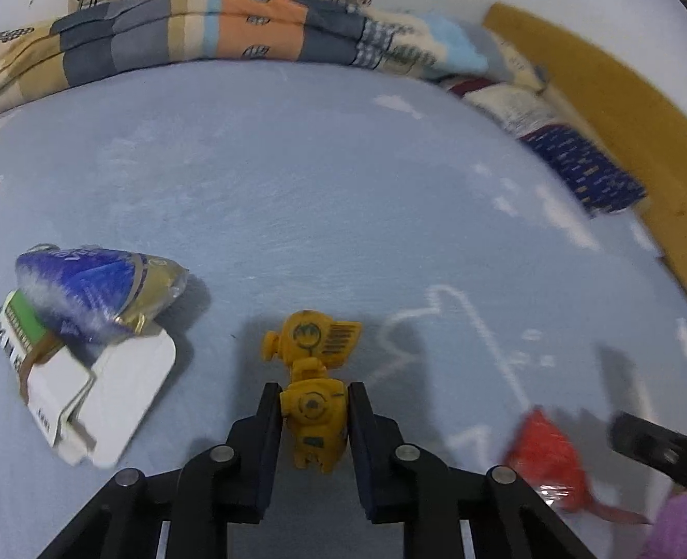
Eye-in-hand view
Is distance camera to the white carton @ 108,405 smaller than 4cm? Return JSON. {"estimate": false}
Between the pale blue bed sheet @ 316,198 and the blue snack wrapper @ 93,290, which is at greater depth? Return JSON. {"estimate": "pale blue bed sheet"}
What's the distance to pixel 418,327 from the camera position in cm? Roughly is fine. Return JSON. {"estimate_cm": 17}
